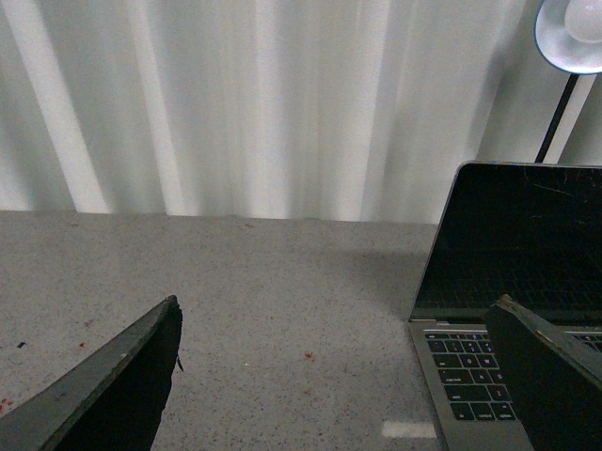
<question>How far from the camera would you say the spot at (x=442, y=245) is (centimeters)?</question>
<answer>36.1 cm.</answer>
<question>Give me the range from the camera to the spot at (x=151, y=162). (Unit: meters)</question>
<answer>0.595 m.</answer>
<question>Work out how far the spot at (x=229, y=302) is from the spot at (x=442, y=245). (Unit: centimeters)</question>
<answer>25.3 cm.</answer>
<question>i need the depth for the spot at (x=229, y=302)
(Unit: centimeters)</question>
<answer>45.6 cm.</answer>
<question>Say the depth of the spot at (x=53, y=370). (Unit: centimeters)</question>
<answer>36.4 cm.</answer>
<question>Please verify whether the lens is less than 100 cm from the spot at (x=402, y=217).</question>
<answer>Yes.</answer>
